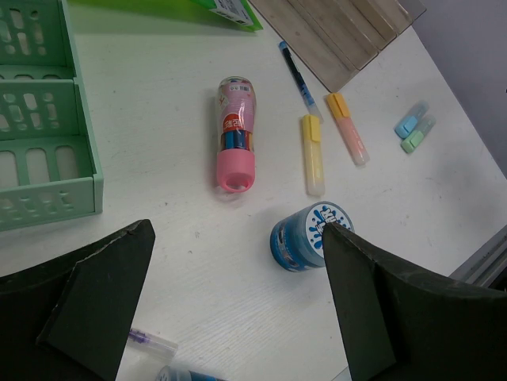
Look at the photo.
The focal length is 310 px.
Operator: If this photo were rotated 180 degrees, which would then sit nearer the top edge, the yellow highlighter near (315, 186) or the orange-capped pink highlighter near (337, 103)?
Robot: The yellow highlighter
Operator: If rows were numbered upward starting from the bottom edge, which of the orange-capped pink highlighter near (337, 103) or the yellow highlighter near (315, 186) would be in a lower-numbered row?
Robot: The yellow highlighter
